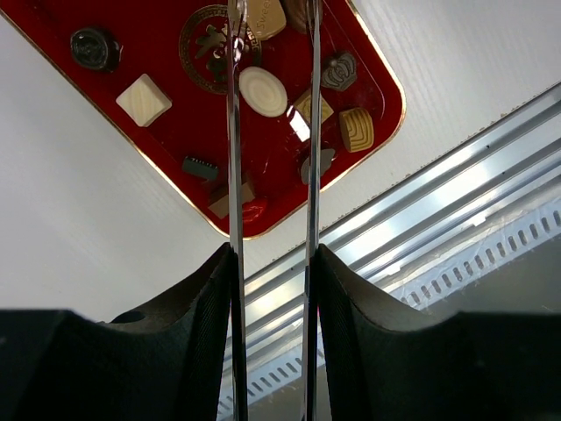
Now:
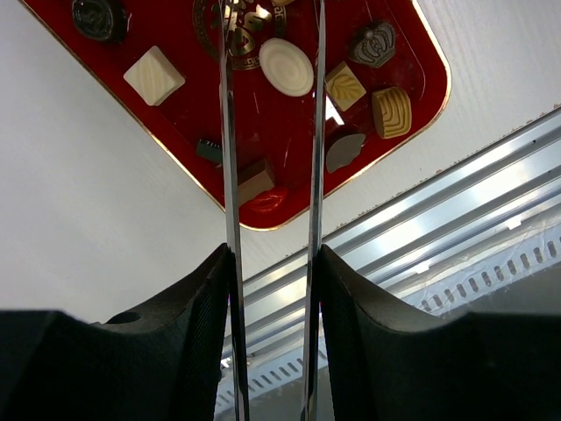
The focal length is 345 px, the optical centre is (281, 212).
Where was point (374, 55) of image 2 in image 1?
[339, 80]
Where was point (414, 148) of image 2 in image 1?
[378, 160]
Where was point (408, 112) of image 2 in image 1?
[371, 129]
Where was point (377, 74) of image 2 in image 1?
[342, 97]
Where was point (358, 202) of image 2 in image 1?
[332, 210]
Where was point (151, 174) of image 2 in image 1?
[139, 190]
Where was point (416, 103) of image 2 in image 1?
[377, 121]
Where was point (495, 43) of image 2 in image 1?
[440, 69]
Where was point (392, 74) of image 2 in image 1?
[355, 96]
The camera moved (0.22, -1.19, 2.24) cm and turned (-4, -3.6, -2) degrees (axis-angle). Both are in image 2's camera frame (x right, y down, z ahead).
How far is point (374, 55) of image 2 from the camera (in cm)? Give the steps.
Match in image 1: (339, 80)
Lens distortion: small
Corrected for the turn = (339, 80) rotated by (4, 3.6, 2) degrees = (369, 52)
Parallax in x = 369 − 374 = -5 px, too small to triangulate
Estimated depth ≈ 19.7 cm
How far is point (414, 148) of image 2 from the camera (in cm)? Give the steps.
Match in image 1: (378, 160)
Lens distortion: small
Corrected for the turn = (378, 160) rotated by (4, 3.6, 2) degrees = (406, 138)
Parallax in y = 138 − 148 = -10 px
Pixels from centre = 138 − 212 = -74 px
Depth = (focal length × move down − pixels from centre × move ahead) ÷ parallax = (345 × (-1.19) − (-74) × 2.24) ÷ (-10) = (-410.55 − (-165.76)) ÷ (-10) = -244.79 ÷ (-10) = 24.5 cm
